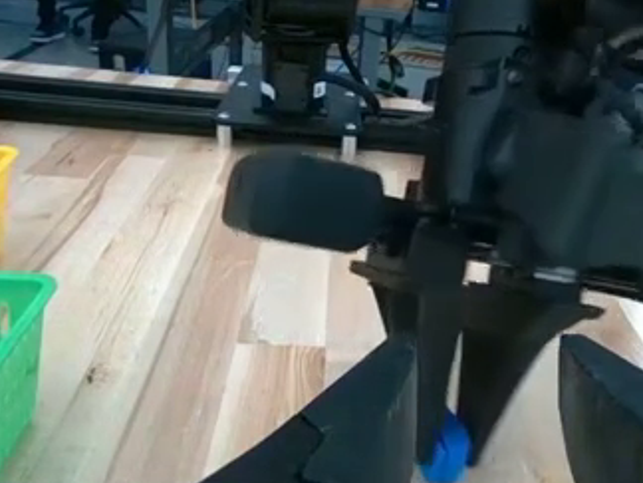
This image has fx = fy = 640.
(1) The point at (x=6, y=102): how much farther than the point at (x=276, y=289)? Give it in m. Roughly is fine.
Solution: That's about 0.22 meters.
(2) What's the front-to-back distance from the point at (x=203, y=106) to the point at (x=14, y=44), relative to the camera? Give it in m. Roughly is fine.
Solution: 3.33 meters, approximately.
(3) Distance from camera to the point at (x=332, y=64) minus distance to the point at (x=479, y=303): what is it? Give it in m. Roughly is fine.
Solution: It's 0.38 meters deeper.
(4) How far is the point at (x=203, y=106) located from the point at (x=332, y=64)? Give it in m. Roughly is fine.
Solution: The distance is about 0.13 meters.
